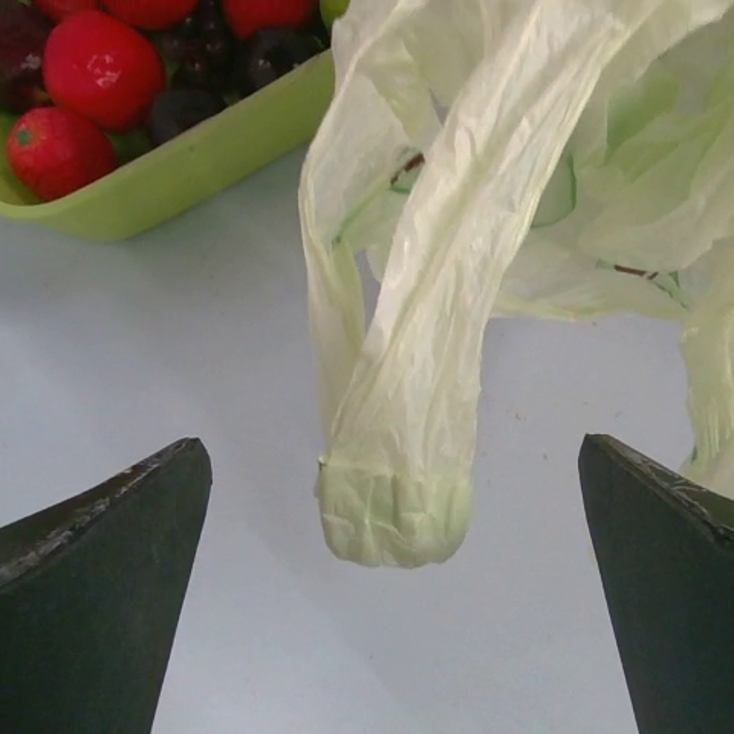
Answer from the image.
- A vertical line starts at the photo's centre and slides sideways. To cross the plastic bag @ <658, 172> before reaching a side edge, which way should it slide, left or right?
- Right
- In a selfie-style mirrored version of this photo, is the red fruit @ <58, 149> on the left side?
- No
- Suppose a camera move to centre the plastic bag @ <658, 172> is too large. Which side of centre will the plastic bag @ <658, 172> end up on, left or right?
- Left
